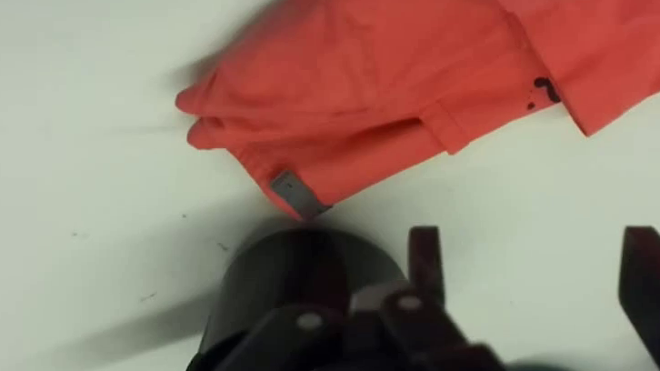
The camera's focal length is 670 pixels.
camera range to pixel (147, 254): 38 cm
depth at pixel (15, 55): 32 cm
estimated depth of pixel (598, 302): 40 cm
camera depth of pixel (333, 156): 33 cm
